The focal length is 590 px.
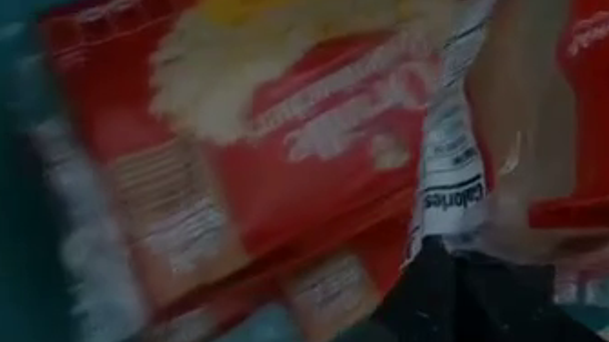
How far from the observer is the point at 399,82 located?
199mm

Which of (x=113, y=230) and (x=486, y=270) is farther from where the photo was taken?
(x=113, y=230)

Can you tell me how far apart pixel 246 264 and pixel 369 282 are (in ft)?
0.132

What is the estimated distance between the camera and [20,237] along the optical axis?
9.00 inches

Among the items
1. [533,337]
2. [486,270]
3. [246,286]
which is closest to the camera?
[533,337]

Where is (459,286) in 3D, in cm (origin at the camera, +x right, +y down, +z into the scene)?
(2.3, 1.7, 8.5)

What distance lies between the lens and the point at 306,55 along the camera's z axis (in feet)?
0.675

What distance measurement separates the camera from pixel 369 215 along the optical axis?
0.192 meters

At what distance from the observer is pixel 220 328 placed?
19.8 cm

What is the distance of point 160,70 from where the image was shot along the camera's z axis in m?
0.210

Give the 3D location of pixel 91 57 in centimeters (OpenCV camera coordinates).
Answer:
(-6.9, -3.8, 21.0)

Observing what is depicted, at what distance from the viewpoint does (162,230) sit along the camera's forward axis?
0.203m

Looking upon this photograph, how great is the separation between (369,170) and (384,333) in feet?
0.416

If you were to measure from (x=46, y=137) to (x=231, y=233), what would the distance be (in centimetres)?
7.5

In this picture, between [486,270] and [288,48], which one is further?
[288,48]

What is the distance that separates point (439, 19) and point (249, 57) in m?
0.067

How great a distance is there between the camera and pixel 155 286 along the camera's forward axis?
0.200 metres

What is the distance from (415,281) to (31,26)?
0.174 metres

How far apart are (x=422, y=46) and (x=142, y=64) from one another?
9.5 centimetres

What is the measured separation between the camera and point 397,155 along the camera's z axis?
194mm

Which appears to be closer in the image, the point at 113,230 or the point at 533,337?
the point at 533,337

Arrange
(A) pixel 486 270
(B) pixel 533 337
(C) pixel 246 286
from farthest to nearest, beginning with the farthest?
(C) pixel 246 286 > (A) pixel 486 270 > (B) pixel 533 337

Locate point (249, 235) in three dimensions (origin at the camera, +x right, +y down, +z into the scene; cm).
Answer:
(-1.7, 2.1, 19.5)
